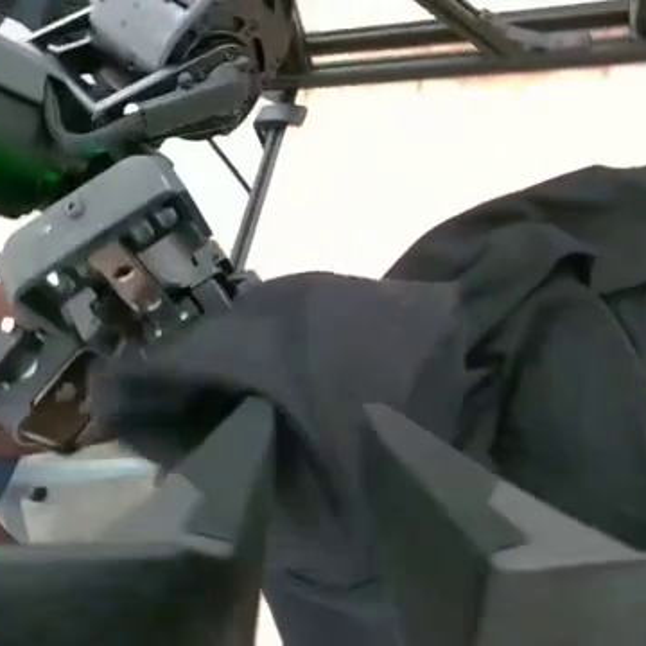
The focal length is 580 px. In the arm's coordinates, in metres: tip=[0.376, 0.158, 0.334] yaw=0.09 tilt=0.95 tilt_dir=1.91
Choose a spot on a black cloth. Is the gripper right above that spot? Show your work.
Black cloth: pixel (510, 334)
Spot straight below the gripper: (444, 611)
Gap right in the picture ≈ 0.074 m
Gap up in the picture ≈ 0.166 m
Picture right, in the arm's axes = (cos(yaw), sin(yaw)) = (cos(0.09), sin(0.09)) = (0.996, 0.090)
Picture up, in the arm's axes = (-sin(yaw), cos(yaw)) = (-0.090, 0.996)
Move = gap right × picture right + gap up × picture up = 0.074 × (0.996, 0.090) + 0.166 × (-0.090, 0.996) = (0.059, 0.172) m
New position = tip + move = (0.376, 0.158) + (0.059, 0.172) = (0.435, 0.330) m
Length of the move = √(0.059² + 0.172²) = 0.182 m
Lined up (within 0.02 m)? 0.182 ≥ 0.02, so no
